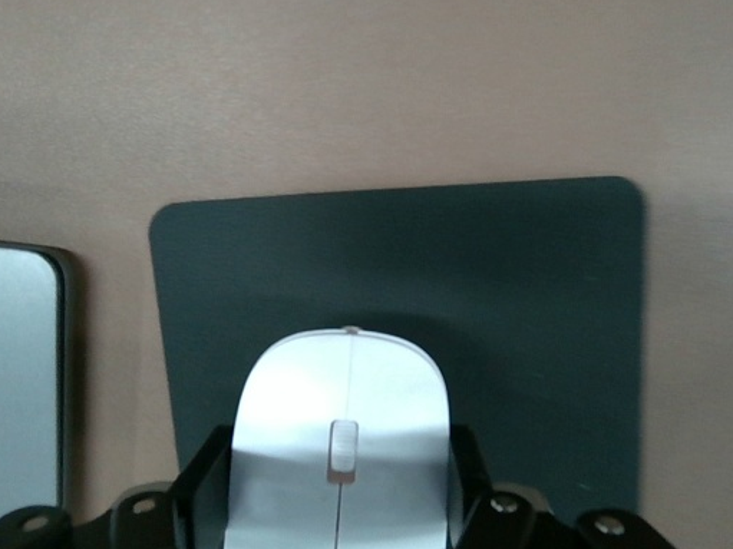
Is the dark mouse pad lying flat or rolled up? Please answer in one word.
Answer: Flat
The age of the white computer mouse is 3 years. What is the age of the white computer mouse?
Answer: The white computer mouse is 3 years old.
Which is closer to the camera if you compare point [521, 59] and the mouse at pixel [340, 463]? Tell me briefly.
Answer: The mouse at pixel [340, 463], I think.
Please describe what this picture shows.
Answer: The picture shows a white computer mouse between the black jaws of a gripper, above a dark mouse pad on a light brown surface, with part of a grey, round-cornered object at the left edge.
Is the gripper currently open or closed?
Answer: The gripper is closed around a white computer mouse.
